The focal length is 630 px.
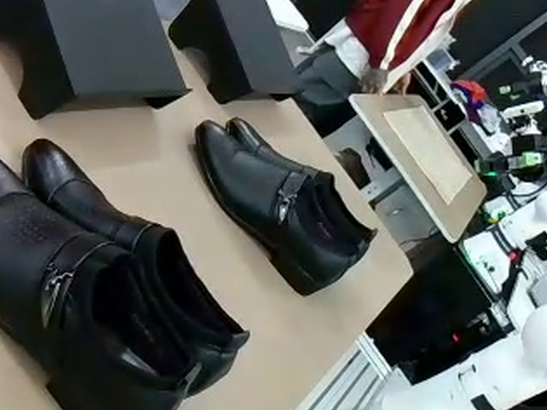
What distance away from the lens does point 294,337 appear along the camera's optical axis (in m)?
0.74

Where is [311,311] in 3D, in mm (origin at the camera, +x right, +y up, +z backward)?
(49, -137, -805)

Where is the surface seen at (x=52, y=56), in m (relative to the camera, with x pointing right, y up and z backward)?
(-0.222, 0.151, -0.599)

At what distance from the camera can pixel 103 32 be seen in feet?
2.18

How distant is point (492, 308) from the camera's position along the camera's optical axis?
208.8cm

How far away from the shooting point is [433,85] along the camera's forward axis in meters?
4.69

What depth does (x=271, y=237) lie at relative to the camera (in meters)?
0.79

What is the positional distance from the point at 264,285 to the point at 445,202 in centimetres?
152.5

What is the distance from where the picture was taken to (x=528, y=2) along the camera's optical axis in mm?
4506

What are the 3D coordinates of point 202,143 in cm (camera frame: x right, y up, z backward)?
(-9.3, 8.1, -81.6)

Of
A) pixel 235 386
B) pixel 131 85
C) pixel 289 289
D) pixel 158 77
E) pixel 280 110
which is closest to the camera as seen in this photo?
pixel 235 386

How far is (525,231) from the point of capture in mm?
2020

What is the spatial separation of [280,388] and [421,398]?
1.444ft

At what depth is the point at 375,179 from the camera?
88.21 inches

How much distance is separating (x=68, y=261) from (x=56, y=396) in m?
0.10

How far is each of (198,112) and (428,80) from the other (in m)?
4.12

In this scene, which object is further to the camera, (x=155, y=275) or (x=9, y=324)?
(x=155, y=275)

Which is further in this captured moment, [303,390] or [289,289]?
[289,289]

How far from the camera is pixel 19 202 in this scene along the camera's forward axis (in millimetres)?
468

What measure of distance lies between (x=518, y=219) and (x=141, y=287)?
6.048 feet

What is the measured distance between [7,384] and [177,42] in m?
0.69

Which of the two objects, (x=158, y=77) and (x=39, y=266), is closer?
(x=39, y=266)

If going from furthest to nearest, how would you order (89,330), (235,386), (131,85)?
(131,85) > (235,386) > (89,330)
